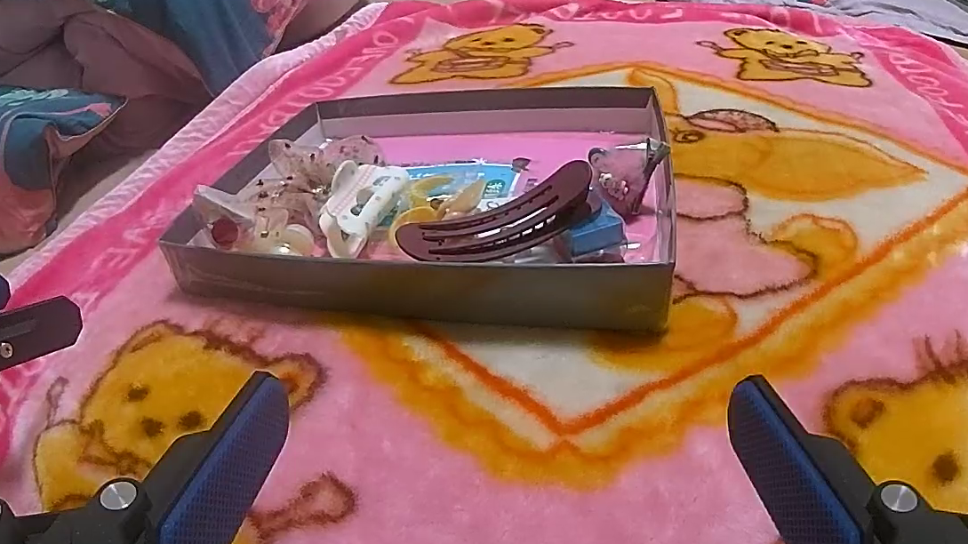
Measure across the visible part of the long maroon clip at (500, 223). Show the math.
Physical size ~ 9.7 cm
Opposite edges: (411, 257), (592, 189)
Size in pixels = sqrt((592 - 411)**2 + (257 - 189)**2) = 193 px
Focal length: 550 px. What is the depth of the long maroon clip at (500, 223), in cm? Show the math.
Depth = focal length * physical size / size in pixels = 550 * 9.7 / 193 = 27.6 cm
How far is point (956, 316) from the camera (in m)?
0.220
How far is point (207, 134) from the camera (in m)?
0.542
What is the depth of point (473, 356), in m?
0.248
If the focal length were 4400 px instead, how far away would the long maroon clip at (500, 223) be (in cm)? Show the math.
Depth = focal length * physical size / size in pixels = 4400 * 9.7 / 193 = 221.1 cm
